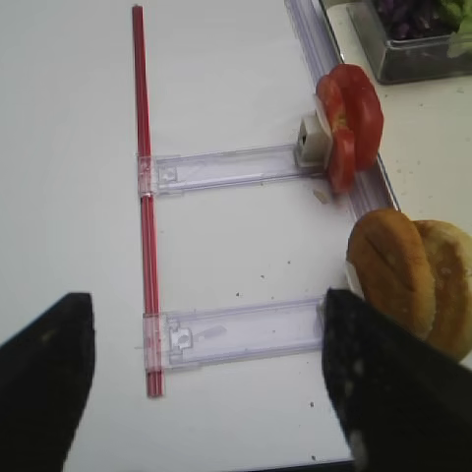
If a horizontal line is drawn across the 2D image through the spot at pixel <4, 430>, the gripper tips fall above it.
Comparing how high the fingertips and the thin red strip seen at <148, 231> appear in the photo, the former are lower.
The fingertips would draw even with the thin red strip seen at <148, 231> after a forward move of 24.1 cm.
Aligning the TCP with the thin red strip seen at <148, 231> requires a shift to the left.
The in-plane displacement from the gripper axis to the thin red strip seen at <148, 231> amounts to 4.3 cm to the left and 8.0 cm down.
